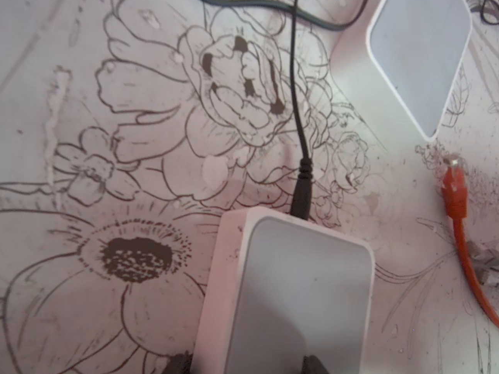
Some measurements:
If the robot's other arm moved the black power lead at (302, 187) into line with this gripper, toward which side of the image would it move it?
left
relative to the white switch at (293, 284), is the black power lead at (302, 187) down or up in the photo
up
Moving left or right — which one takes the gripper toward the white switch at (293, 284)?
right
